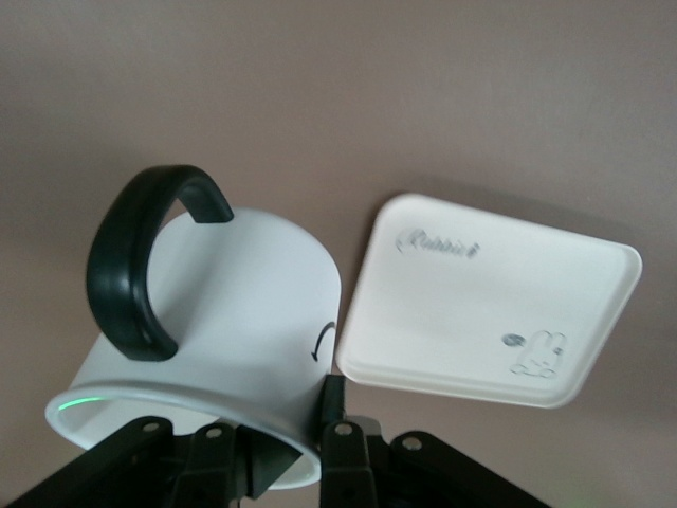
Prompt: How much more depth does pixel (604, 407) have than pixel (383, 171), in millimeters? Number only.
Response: 144

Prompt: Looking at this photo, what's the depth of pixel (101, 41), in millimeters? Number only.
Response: 330

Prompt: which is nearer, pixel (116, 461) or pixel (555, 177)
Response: pixel (116, 461)

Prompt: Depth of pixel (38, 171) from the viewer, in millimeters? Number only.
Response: 360

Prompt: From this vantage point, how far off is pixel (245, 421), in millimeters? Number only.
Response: 114

